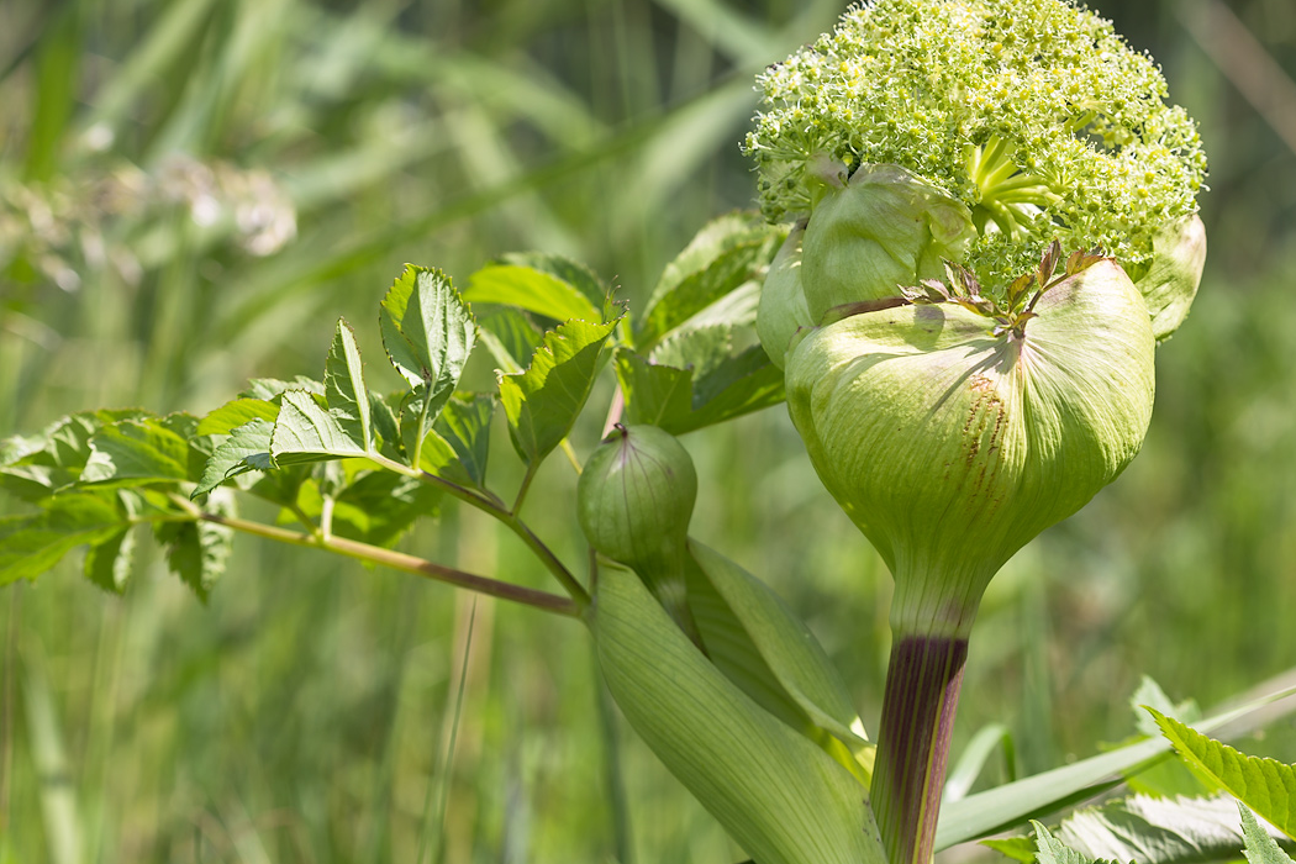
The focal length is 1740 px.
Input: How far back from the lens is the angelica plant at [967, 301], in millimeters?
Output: 388
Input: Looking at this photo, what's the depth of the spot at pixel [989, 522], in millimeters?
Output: 376
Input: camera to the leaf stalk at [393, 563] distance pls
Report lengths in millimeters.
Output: 429
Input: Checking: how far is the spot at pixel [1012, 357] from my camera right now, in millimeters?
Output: 369
